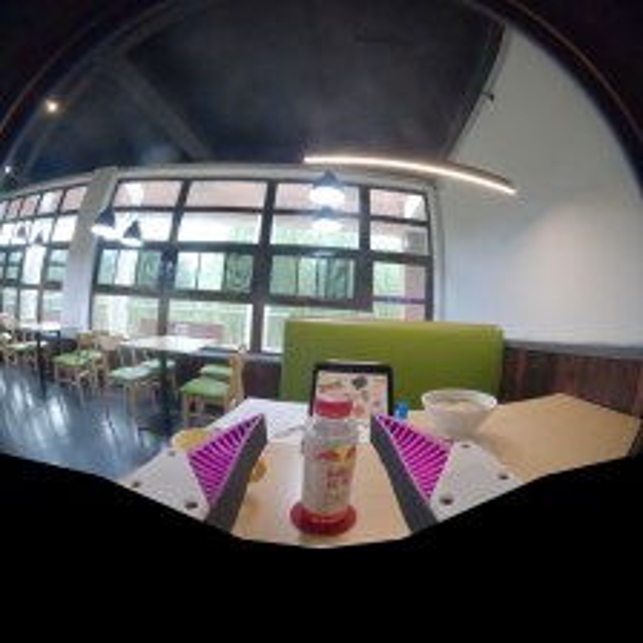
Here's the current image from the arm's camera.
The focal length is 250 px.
- camera range to the spot at column 225, row 271: 3.2 m
- small dark upright sign in frame: Yes
- range delta the spot at column 147, row 213 minus the round red coaster @ column 328, row 523: 2.7 m
- the spot at column 515, row 371 camera depth: 1.2 m
